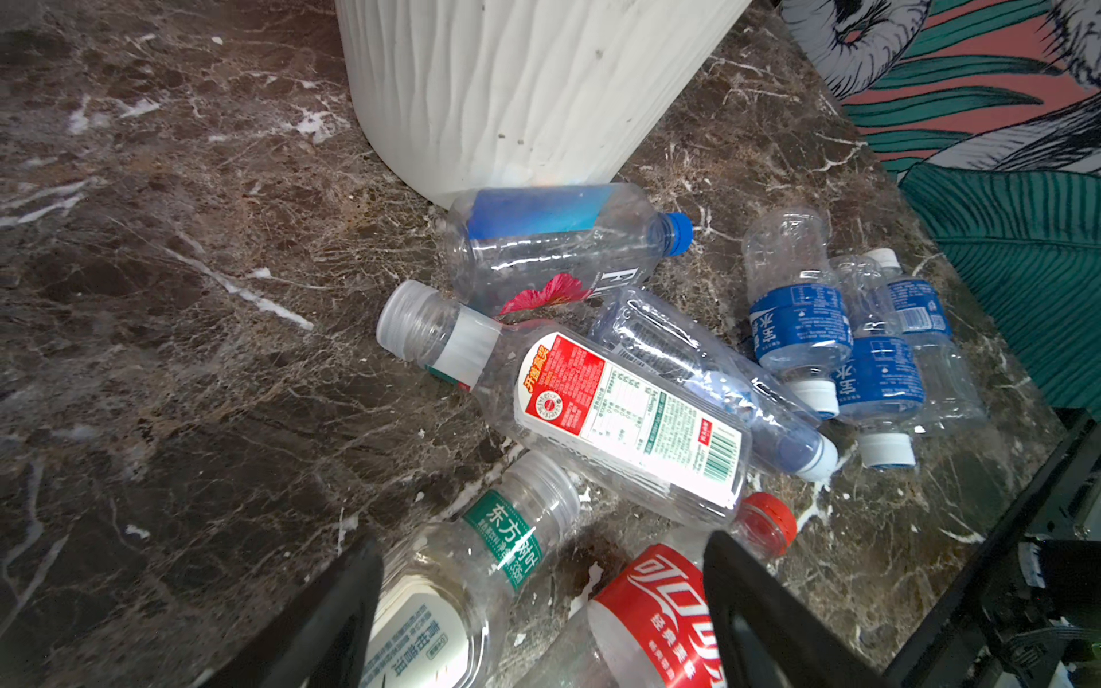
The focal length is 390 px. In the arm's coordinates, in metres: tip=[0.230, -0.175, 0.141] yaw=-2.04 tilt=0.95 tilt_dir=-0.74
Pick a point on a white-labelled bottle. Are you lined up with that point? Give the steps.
White-labelled bottle: at (563, 397)
Going straight down, the gripper lands at: (468, 542)
Error right in the image ≈ 0.039 m
Error up in the image ≈ 0.059 m
Image right, in the arm's axes = (cos(yaw), sin(yaw)) = (cos(-2.04), sin(-2.04)) = (-0.452, -0.892)
Image up, in the arm's axes = (-sin(yaw), cos(yaw)) = (0.892, -0.452)
Move = error right × image right + error up × image up = 0.039 × (-0.452, -0.892) + 0.059 × (0.892, -0.452) = (0.035, -0.061) m
New position = tip + move = (0.230, -0.175) + (0.035, -0.061) = (0.265, -0.236) m
Distance to move = √(0.035² + (-0.061)²) = 0.070 m
Lined up (within 0.02 m)? 0.070 ≥ 0.02, so no
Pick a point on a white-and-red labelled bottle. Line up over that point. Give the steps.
White-and-red labelled bottle: at (640, 636)
Going straight down, the gripper lands at: (468, 542)
Error right in the image ≈ 0.075 m
Error up in the image ≈ -0.036 m
Image right, in the arm's axes = (cos(yaw), sin(yaw)) = (cos(-2.04), sin(-2.04)) = (-0.452, -0.892)
Image up, in the arm's axes = (-sin(yaw), cos(yaw)) = (0.892, -0.452)
Move = error right × image right + error up × image up = 0.075 × (-0.452, -0.892) + (-0.036) × (0.892, -0.452) = (-0.066, -0.051) m
New position = tip + move = (0.230, -0.175) + (-0.066, -0.051) = (0.164, -0.226) m
Distance to move = √((-0.066)² + (-0.051)²) = 0.083 m
Lined up before moving (within 0.02 m)? 0.083 ≥ 0.02, so no
